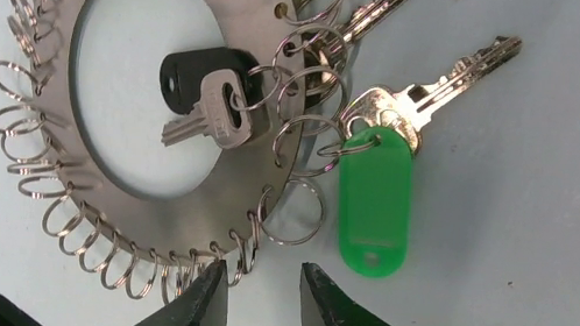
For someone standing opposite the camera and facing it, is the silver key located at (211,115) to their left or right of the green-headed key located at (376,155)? right
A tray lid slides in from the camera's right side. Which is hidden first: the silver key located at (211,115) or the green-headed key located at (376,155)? the green-headed key
